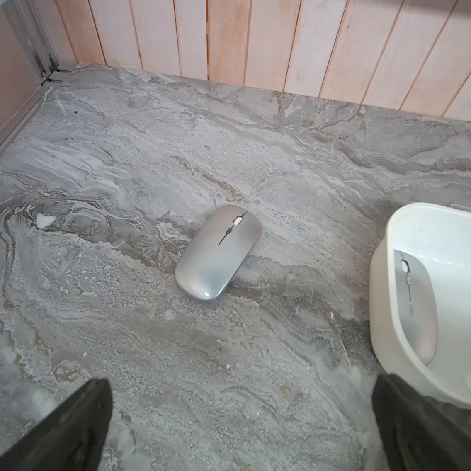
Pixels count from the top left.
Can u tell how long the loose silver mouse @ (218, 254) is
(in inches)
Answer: 4.1 inches
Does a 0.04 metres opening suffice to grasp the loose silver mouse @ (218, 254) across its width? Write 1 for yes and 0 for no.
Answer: 0
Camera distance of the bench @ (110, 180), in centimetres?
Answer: 34.5 centimetres
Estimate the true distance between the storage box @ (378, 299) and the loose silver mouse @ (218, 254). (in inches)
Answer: 5.9 inches
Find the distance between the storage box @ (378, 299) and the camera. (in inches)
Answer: 9.5 inches
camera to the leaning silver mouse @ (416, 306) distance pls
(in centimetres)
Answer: 25.5 centimetres
